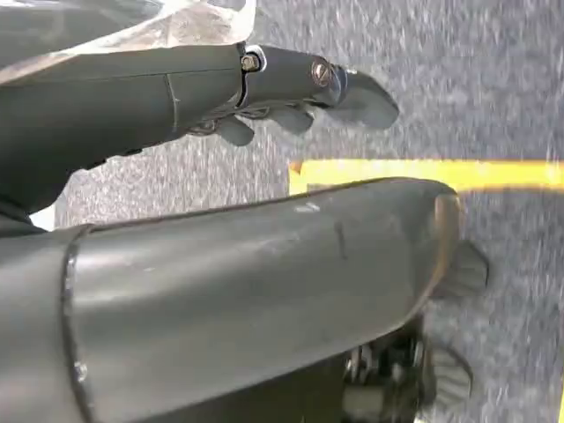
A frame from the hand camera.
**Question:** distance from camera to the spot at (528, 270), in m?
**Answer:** Approx. 0.528 m.

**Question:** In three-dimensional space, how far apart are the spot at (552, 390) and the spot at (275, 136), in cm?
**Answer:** Approx. 63.7 cm.

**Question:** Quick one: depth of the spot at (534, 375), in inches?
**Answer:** Approx. 20.6 in.

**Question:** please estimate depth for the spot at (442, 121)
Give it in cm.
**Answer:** Approx. 59.8 cm.

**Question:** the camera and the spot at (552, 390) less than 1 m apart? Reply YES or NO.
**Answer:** YES.

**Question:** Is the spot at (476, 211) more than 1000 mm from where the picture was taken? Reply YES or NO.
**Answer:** NO.

